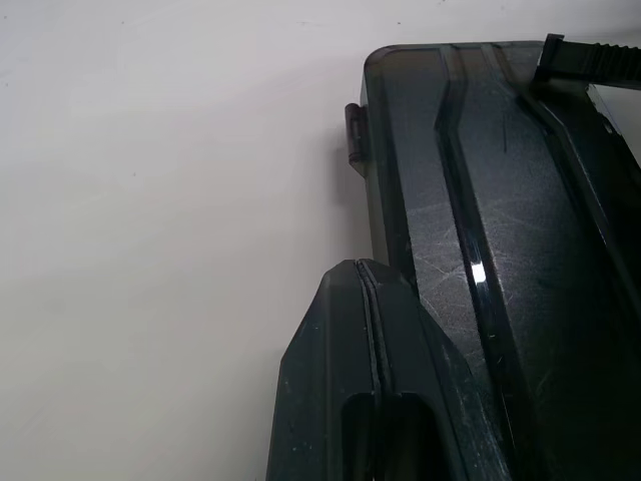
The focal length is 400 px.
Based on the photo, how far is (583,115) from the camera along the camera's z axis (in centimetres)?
12.1

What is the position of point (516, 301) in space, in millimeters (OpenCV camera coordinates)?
(45, 14, 91)

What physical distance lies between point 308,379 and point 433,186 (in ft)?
0.221

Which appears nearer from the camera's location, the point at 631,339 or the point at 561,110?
the point at 631,339

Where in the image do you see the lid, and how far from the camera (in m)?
(501, 230), 0.100 m

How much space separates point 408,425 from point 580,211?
8.0 centimetres

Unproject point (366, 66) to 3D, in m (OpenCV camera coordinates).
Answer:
(0.016, -0.060, 0.134)

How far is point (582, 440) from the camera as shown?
7.7 centimetres

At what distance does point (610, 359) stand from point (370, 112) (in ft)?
0.297

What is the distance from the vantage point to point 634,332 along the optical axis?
88mm

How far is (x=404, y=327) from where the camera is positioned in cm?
6.6

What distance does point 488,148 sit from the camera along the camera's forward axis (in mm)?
115

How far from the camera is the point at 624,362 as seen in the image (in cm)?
8.5

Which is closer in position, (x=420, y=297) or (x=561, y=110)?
(x=420, y=297)

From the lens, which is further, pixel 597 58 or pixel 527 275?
pixel 597 58

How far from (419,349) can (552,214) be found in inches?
2.53

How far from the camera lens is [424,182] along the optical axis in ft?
0.354

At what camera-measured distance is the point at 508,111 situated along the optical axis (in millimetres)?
122
